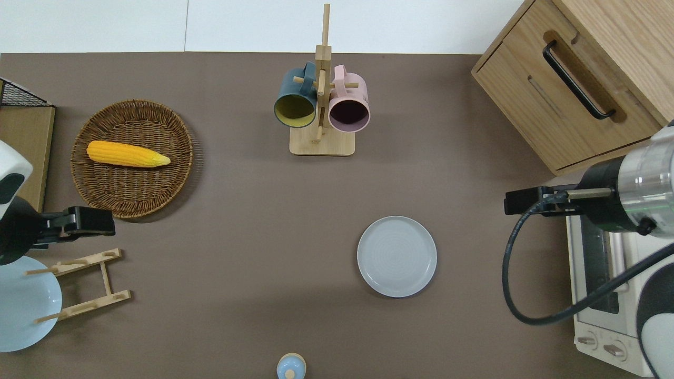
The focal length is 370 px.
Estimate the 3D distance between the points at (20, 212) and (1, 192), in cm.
5.6
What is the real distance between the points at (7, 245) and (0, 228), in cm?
2.0
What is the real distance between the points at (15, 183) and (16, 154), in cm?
2.6
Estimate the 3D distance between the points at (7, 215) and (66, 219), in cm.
5.5
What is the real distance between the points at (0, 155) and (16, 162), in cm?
1.3
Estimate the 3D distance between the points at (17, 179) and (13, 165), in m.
0.015
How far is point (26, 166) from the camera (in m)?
0.321
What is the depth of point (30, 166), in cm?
32.6
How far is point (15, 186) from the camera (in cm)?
32.2
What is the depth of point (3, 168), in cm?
31.0
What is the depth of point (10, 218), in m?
0.346
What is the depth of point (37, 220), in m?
0.378
